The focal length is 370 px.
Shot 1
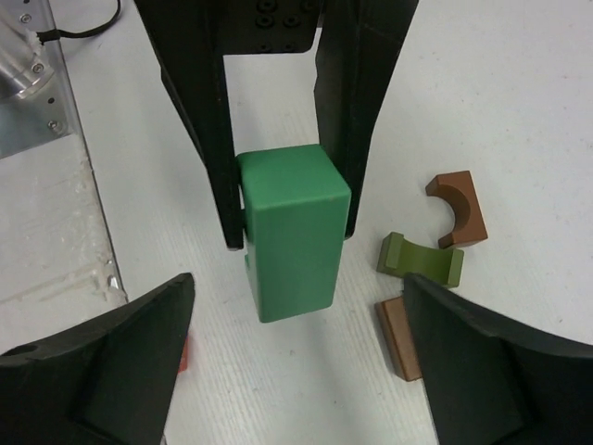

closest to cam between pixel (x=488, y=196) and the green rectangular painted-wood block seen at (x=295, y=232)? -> green rectangular painted-wood block seen at (x=295, y=232)
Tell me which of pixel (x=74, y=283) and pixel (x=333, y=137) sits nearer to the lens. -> pixel (x=333, y=137)
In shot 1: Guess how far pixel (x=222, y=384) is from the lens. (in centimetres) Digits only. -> 28.4
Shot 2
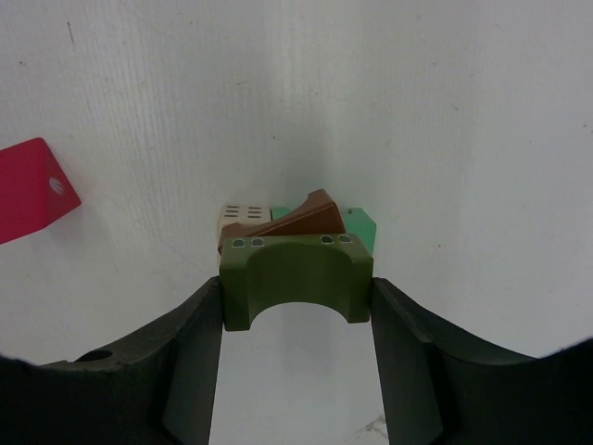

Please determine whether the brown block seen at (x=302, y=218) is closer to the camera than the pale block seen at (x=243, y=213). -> Yes
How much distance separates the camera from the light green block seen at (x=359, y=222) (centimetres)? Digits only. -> 20.8
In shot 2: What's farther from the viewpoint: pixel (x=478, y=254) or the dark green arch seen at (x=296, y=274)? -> pixel (x=478, y=254)
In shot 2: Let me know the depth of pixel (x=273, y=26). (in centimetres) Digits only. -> 19.0
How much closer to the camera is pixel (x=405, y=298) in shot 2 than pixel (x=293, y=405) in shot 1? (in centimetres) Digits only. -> 17.0
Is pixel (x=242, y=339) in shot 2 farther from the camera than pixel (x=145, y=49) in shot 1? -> No
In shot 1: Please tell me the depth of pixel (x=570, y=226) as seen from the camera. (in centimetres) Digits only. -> 31.5
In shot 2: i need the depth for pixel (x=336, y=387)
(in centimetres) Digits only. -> 28.3
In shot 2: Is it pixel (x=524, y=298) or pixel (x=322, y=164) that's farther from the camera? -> pixel (x=524, y=298)
